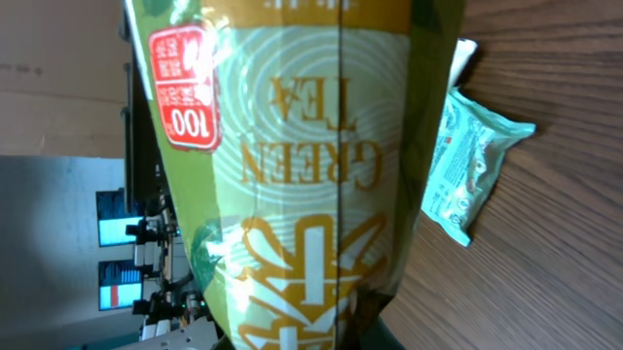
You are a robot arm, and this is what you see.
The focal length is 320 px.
[request] Are the camera and the point at (59, 84) separated by more than 50 in?
[reply] No
[request] Camera-wise, the point at (493, 219) or the point at (103, 33), which is closer?
[reply] point at (493, 219)
[request] 50 in: is the point at (120, 281) farther than that from the camera?
[reply] Yes
[request] Would you say the point at (45, 61) sits under 60 in away from the camera?
[reply] Yes
[request] Using depth, how far is the point at (120, 281) from the point at (513, 90) in inches? Just the number.
[reply] 125.2
